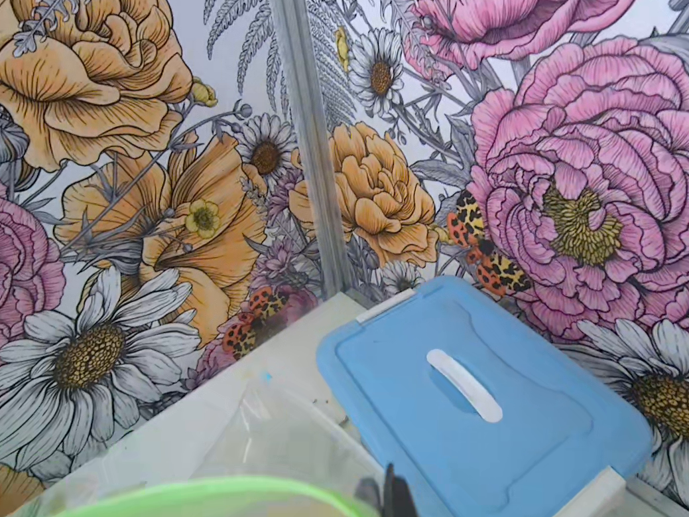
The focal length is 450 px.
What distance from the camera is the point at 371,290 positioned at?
902 mm

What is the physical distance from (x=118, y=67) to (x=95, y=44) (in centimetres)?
3.2

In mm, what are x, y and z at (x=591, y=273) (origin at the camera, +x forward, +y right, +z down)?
(513, 298, 17)

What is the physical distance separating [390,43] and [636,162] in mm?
339

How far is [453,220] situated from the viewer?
0.65 metres

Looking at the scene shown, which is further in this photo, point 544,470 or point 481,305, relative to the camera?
point 481,305

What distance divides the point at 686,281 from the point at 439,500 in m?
0.32

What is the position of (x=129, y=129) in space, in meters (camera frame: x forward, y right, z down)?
(0.623, -0.287, -0.163)

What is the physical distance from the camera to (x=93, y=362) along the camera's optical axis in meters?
0.70

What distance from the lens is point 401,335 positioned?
0.56 m

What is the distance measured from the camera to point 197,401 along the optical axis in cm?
76.4

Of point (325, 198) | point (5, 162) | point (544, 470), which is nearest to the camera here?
point (544, 470)

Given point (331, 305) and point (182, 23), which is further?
point (331, 305)

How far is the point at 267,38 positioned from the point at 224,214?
0.27 metres

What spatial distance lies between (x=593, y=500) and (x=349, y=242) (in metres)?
0.59

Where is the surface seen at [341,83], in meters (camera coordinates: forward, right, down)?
(0.697, -0.003, -0.258)

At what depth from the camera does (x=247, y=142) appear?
731 millimetres

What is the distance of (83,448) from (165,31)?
0.60 metres

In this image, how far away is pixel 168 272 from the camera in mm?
730

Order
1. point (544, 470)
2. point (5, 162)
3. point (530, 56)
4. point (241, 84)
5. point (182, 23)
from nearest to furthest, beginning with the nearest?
point (544, 470), point (530, 56), point (5, 162), point (182, 23), point (241, 84)

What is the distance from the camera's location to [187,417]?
745 mm

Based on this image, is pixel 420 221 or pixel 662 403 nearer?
pixel 662 403

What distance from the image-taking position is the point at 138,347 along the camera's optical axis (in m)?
0.74
